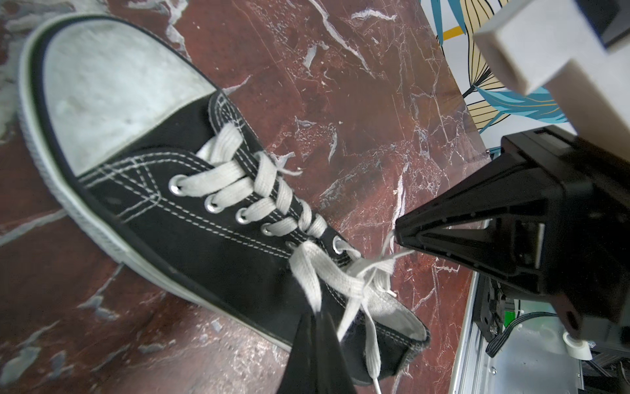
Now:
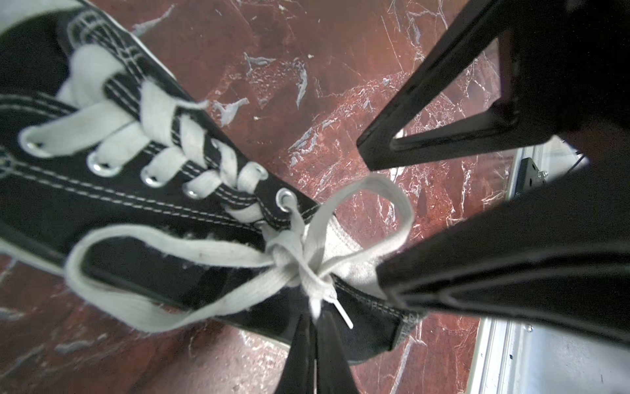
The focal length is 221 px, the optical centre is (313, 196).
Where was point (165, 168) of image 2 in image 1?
[258, 212]
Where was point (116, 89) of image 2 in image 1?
[241, 155]
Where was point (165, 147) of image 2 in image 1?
[262, 197]
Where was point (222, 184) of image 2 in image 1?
[297, 228]
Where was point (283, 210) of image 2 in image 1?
[336, 252]
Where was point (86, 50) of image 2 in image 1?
[228, 126]
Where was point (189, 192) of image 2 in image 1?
[264, 230]
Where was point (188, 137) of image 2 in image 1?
[283, 194]
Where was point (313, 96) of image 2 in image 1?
[340, 154]
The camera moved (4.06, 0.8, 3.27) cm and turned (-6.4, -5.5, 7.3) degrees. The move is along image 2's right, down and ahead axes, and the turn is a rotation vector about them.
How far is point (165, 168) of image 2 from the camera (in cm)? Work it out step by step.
Match in image 1: (258, 212)
Lens distortion: small
With the camera's turn undone = (258, 212) rotated by (6.4, 5.5, -7.3) degrees = (281, 193)
Shift in x = 281 - 165 = 116 px
Pixels from centre = 281 - 313 = -32 px
Depth = (focal length · move right - pixels from centre · move ahead) / shift = (221 · 4.06 - (-32) · 3.27) / 116 = (897.26 - (-104.64)) / 116 = 1001.9 / 116 = 8.6 cm
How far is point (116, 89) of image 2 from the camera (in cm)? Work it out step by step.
Match in image 1: (241, 155)
Lens distortion: small
With the camera's turn undone = (241, 155) rotated by (6.4, 5.5, -7.3) degrees = (256, 139)
Shift in x = 256 - 116 = 140 px
Pixels from centre = 256 - 313 = -57 px
Depth = (focal length · move right - pixels from centre · move ahead) / shift = (221 · 4.06 - (-57) · 3.27) / 140 = (897.26 - (-186.39)) / 140 = 1083.65 / 140 = 7.7 cm
